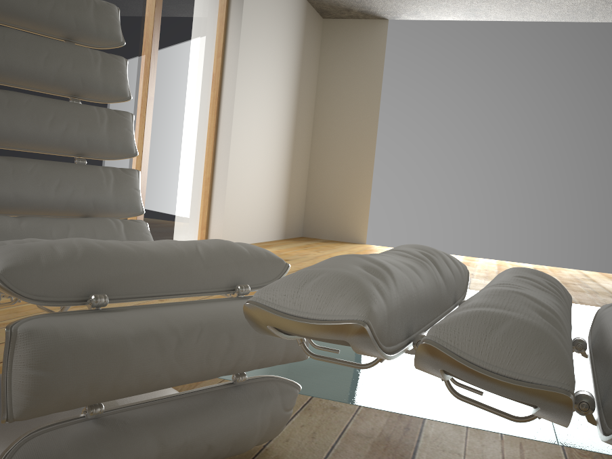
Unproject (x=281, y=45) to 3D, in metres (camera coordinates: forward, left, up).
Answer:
(5.54, 0.22, 1.71)

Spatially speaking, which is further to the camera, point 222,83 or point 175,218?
point 222,83

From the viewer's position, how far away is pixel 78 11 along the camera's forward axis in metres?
1.52

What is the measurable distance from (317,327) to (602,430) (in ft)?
0.85

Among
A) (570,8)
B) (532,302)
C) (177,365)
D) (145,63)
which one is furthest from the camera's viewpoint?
(570,8)

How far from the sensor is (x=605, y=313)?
2.80 ft

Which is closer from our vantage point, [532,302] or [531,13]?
[532,302]

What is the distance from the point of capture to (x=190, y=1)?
4.19 meters

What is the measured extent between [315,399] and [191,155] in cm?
326

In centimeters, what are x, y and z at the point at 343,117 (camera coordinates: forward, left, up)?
(660, -42, 124)

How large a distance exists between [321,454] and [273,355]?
0.27 meters

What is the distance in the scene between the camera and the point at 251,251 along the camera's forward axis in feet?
3.78

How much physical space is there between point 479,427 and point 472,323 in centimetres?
101

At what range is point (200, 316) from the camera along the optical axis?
957 mm

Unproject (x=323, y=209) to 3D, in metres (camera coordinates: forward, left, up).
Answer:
(6.70, -0.19, 0.22)

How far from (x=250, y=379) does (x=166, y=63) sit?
329 cm

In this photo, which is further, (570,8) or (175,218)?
(570,8)

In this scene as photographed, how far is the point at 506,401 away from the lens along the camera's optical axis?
160cm

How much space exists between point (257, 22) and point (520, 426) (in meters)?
4.25

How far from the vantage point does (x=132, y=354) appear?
0.84 m

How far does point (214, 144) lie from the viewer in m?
4.75

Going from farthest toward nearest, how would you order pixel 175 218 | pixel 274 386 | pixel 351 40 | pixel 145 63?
pixel 351 40
pixel 175 218
pixel 145 63
pixel 274 386

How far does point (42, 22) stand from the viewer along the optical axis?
148cm
